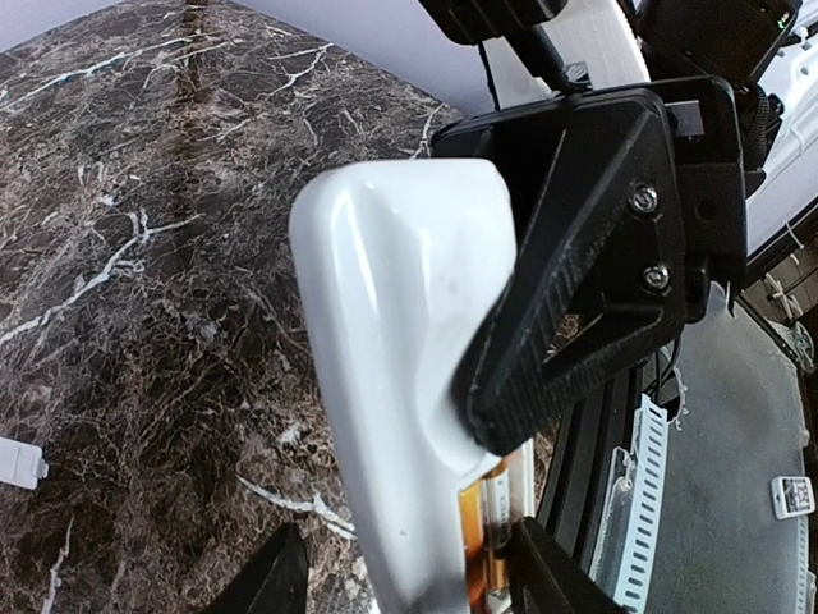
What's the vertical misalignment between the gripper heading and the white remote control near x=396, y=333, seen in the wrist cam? Nudge it 5.6 cm up.
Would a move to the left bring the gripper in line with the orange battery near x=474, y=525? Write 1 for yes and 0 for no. 0
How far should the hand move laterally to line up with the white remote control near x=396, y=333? Probably 0.3 cm to the left.
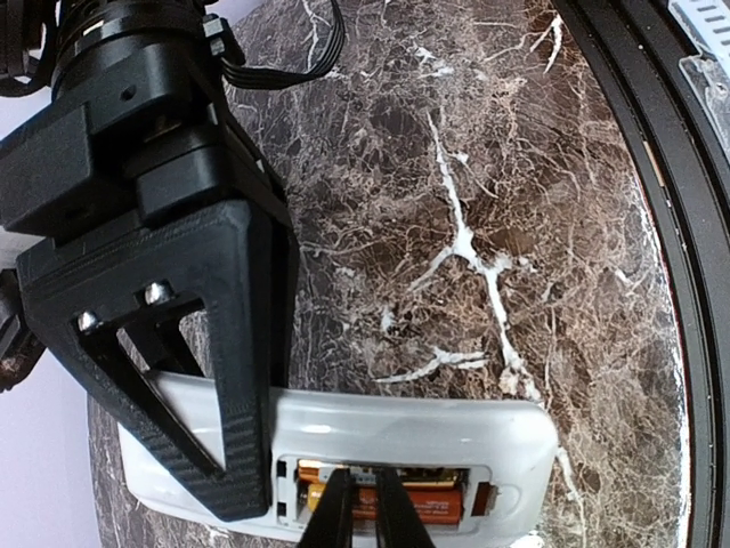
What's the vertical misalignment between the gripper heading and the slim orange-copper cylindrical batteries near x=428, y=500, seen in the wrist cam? Nudge it 0.6 cm down.
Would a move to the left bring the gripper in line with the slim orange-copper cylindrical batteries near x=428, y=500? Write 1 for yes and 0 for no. 0
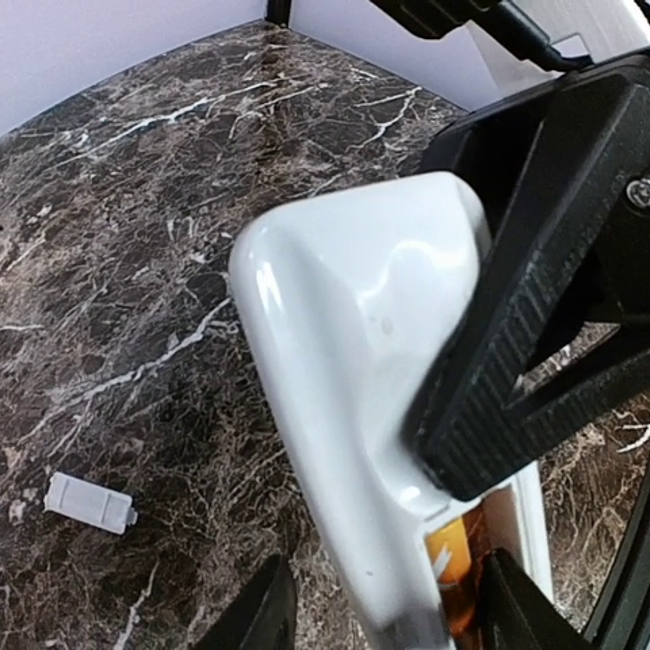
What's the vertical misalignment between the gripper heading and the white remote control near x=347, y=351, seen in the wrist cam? Nudge it 5.6 cm up.
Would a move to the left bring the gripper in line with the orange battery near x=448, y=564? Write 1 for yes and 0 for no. 0
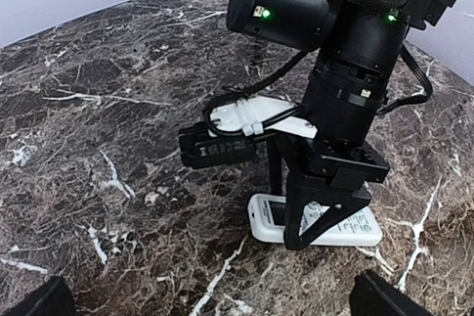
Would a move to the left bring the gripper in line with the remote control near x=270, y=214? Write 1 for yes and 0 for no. 0
